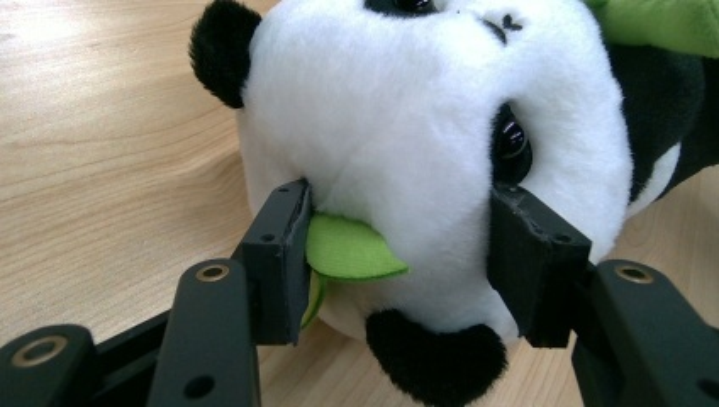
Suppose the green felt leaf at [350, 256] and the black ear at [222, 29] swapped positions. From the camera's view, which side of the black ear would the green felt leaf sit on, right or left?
left
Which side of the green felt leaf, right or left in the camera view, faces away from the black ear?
right
